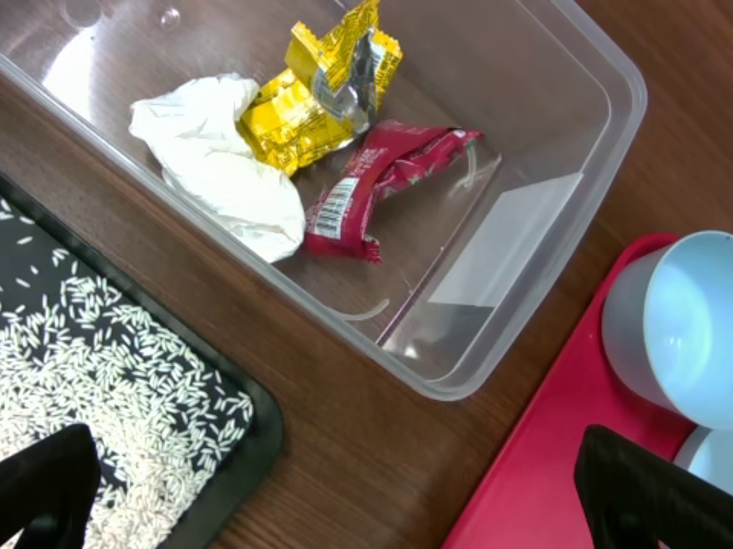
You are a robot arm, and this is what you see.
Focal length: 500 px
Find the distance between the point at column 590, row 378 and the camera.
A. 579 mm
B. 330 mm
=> B
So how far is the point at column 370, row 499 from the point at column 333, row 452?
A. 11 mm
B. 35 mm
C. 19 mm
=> B
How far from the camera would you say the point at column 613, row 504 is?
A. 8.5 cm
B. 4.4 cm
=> A
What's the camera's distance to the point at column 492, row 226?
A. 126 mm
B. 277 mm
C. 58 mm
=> B
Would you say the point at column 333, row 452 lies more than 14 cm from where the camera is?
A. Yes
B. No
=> A
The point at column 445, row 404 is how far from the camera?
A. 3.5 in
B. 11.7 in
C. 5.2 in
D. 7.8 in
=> B
